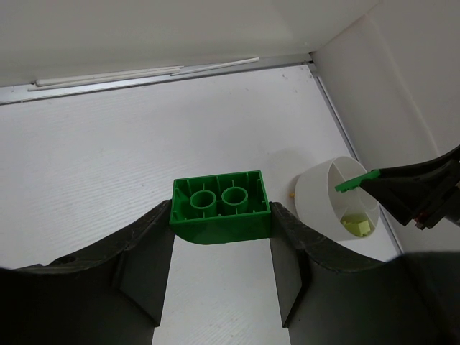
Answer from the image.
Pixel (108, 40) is 6 cm above the tabletop.
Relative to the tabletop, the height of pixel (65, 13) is 10 cm.
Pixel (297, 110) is 0 cm above the tabletop.
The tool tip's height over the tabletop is 25 cm.
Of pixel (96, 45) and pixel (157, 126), pixel (157, 126) is lower.
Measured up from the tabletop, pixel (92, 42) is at 5 cm.
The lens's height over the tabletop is 38 cm.
